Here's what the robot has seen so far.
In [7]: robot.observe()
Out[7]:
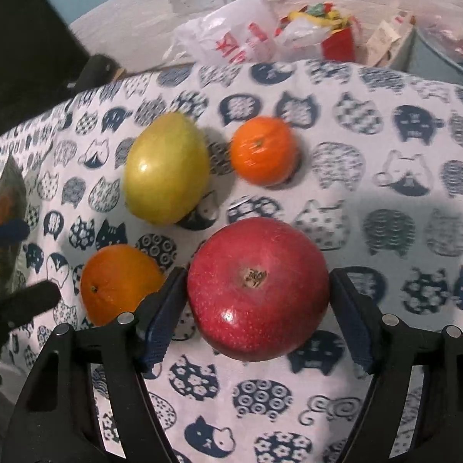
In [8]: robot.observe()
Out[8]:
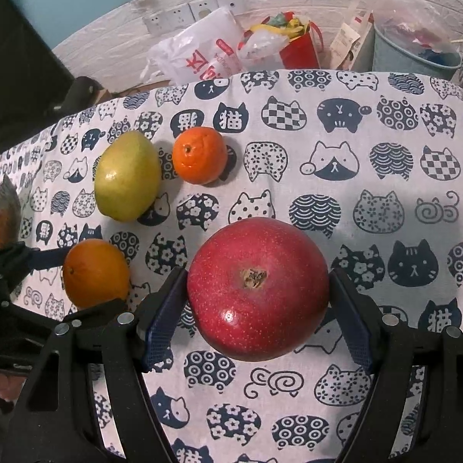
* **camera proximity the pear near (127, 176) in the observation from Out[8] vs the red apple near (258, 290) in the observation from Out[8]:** The red apple.
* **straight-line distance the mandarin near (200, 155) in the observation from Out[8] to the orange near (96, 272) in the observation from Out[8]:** 0.123 metres.
